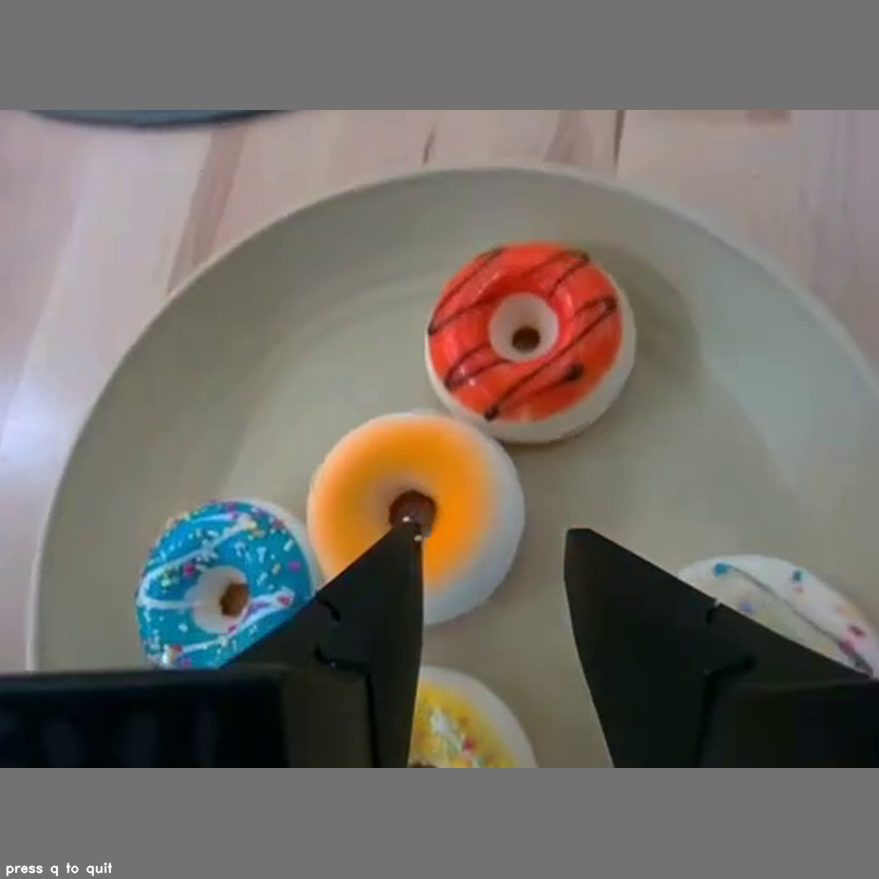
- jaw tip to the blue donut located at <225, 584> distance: 3.6 inches
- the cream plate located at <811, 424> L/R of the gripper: right
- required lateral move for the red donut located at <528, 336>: right
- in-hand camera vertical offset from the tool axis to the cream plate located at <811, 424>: 0.4 inches up
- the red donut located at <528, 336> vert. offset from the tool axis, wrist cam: 1.1 inches up
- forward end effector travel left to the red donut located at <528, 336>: 2.9 inches
